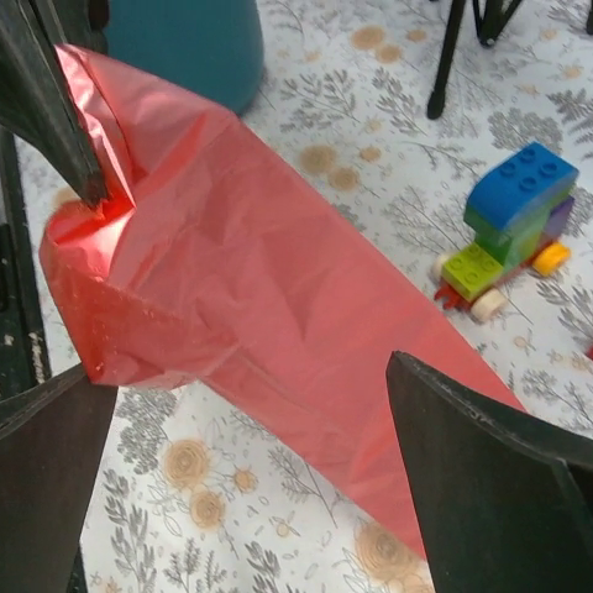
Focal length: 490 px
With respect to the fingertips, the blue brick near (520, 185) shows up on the right side of the frame.
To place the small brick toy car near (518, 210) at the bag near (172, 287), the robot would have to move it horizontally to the left in the image.
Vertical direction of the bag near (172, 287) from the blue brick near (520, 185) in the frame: down
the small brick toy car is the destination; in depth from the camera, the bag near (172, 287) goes farther
